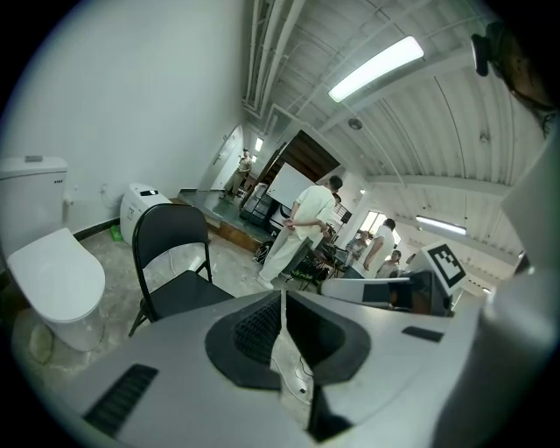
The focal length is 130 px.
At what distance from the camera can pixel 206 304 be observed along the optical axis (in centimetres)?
56.4

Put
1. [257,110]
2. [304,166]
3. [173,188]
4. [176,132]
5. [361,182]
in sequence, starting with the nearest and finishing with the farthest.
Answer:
[176,132] < [173,188] < [257,110] < [361,182] < [304,166]

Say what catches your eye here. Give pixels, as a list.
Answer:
- toilet tank (34, 183)

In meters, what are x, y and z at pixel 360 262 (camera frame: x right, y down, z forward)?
(1.018, 0.477, 1.539)

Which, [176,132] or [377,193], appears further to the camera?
[377,193]

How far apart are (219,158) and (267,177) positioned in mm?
1579

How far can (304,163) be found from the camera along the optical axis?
11.077ft

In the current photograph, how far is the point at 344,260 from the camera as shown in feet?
5.898

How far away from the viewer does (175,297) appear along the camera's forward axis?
1.583 ft

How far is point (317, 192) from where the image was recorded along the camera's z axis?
1526 millimetres

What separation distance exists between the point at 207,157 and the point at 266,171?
193.5 centimetres

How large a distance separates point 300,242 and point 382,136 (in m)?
2.168

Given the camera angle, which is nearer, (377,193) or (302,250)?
(302,250)

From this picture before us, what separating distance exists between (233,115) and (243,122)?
1.019 meters

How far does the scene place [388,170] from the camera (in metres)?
2.225

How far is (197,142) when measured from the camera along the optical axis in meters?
1.731

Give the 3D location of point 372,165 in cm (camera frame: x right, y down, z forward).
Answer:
(202.1, -134.8, 246.0)

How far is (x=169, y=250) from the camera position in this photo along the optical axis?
1.199 metres
